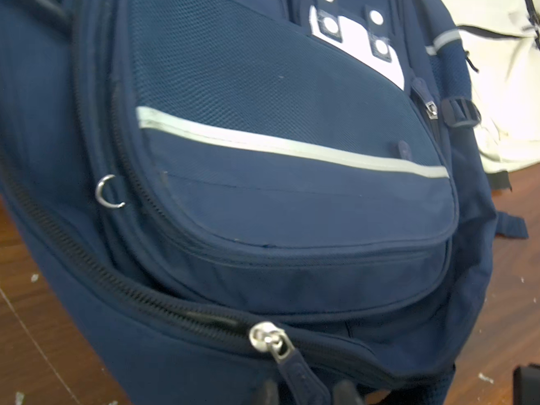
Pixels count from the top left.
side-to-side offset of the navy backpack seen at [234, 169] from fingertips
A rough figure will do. 0.03m to the left.
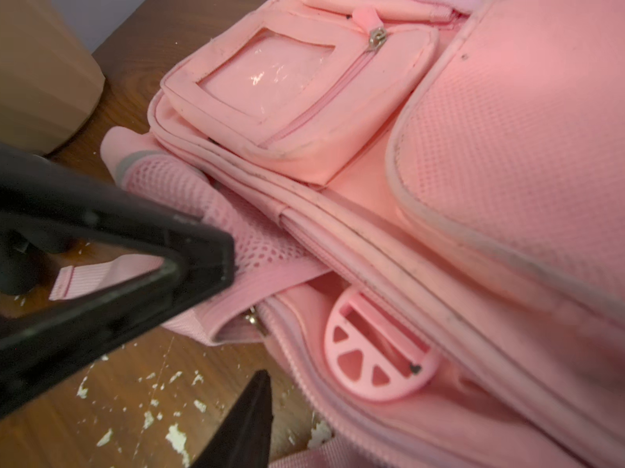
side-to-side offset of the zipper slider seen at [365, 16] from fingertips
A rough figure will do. 0.04m to the right.
